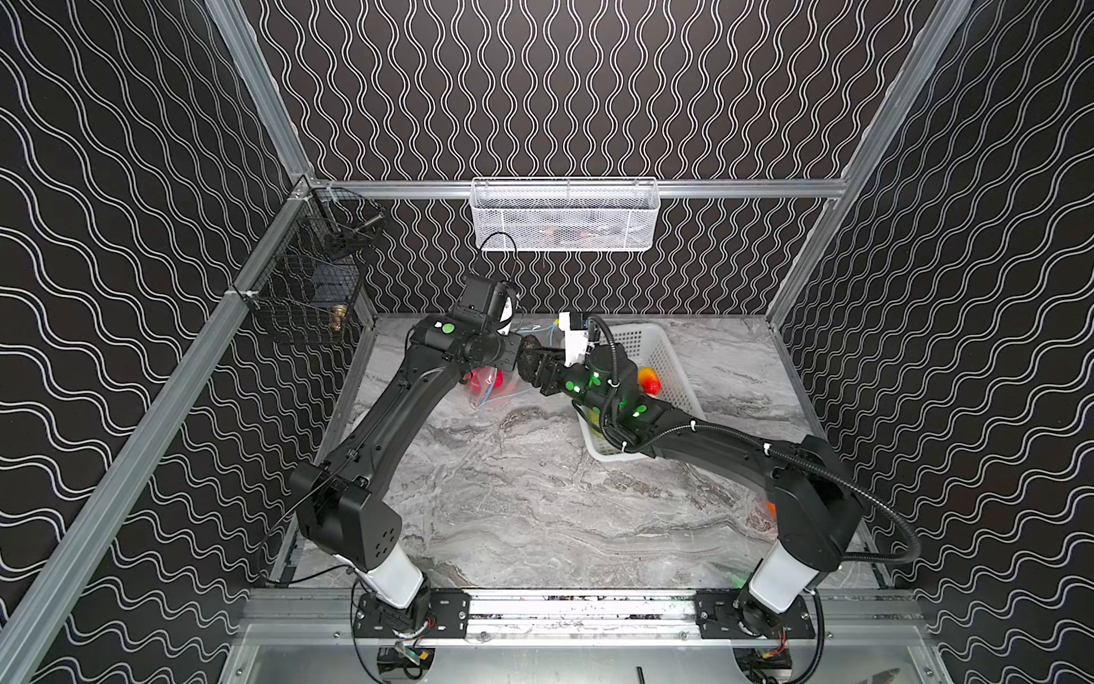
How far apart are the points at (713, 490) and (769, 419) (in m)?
0.25
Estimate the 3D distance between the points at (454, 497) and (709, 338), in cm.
78.8
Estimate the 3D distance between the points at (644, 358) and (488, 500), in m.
0.52
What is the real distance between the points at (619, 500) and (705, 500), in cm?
18.1
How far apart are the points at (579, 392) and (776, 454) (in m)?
0.29
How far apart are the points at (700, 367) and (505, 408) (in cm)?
52.4
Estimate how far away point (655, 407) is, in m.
0.64
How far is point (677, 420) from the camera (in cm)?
59.9
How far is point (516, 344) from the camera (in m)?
0.72
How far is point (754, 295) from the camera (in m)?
1.22
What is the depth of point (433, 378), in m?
0.51
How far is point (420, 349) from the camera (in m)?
0.53
